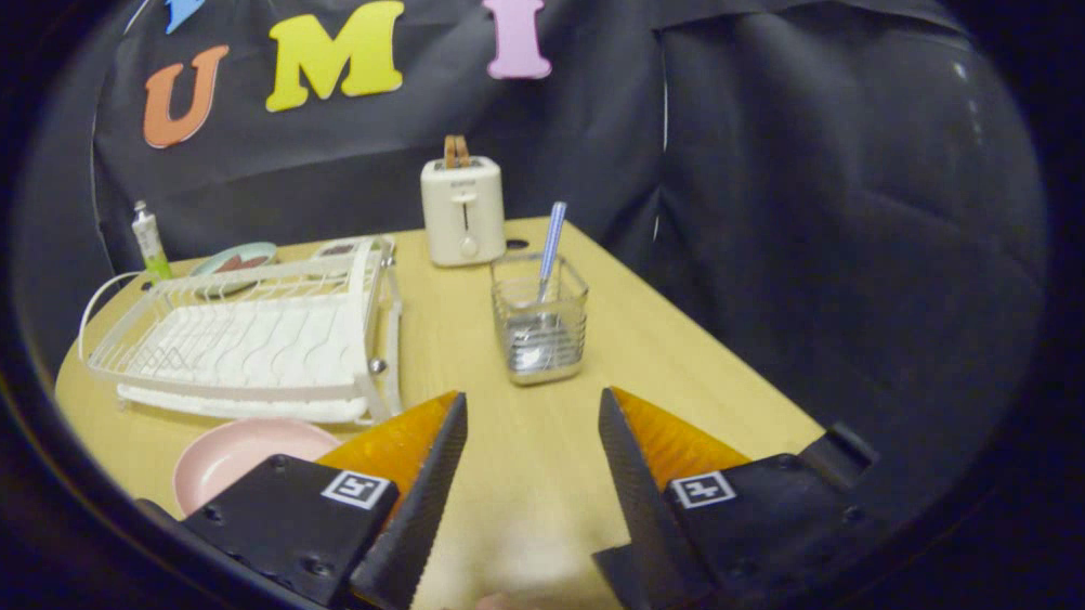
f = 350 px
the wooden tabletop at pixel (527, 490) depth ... 19.2cm.
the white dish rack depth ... 30.5cm.
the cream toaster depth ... 49.4cm.
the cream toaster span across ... 11.6cm.
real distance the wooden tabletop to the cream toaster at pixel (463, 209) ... 41.6cm.
